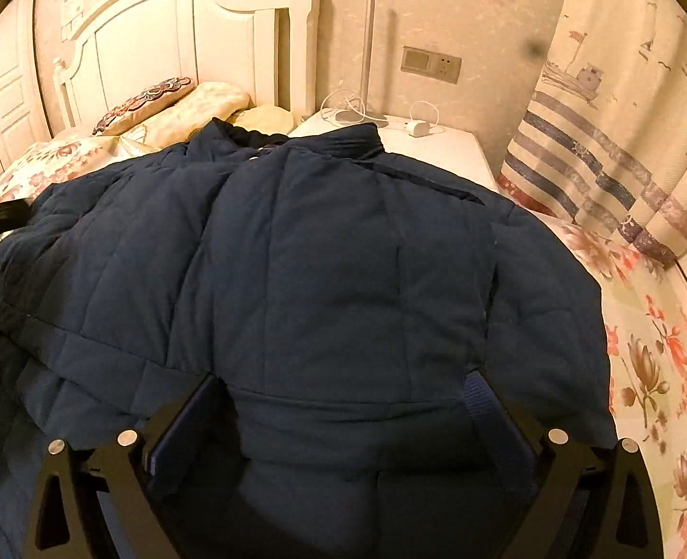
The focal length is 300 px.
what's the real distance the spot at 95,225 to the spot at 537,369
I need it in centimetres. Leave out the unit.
25.1

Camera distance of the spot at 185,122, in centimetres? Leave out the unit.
63.6

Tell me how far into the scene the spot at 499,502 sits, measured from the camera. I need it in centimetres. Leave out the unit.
7.3

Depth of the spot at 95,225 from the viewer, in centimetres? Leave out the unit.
13.3

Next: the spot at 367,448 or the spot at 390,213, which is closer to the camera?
spot at 367,448

